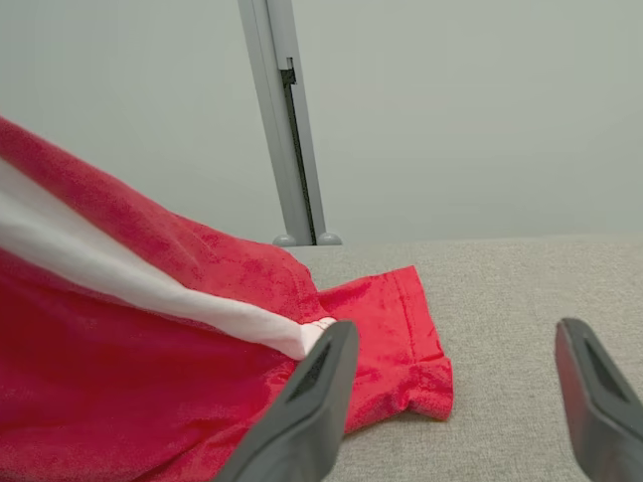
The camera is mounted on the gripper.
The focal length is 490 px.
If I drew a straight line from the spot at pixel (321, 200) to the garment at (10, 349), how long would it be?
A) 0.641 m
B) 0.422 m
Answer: A)
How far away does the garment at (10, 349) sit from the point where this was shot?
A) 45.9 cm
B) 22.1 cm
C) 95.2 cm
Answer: B)
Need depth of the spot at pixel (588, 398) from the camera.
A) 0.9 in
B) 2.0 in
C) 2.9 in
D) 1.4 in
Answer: C)
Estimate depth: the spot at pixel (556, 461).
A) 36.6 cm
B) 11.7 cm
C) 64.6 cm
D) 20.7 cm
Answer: D)
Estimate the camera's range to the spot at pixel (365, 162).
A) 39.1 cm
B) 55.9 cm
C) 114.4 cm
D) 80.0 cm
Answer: D)
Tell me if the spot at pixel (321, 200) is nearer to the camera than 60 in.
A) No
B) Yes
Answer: B)
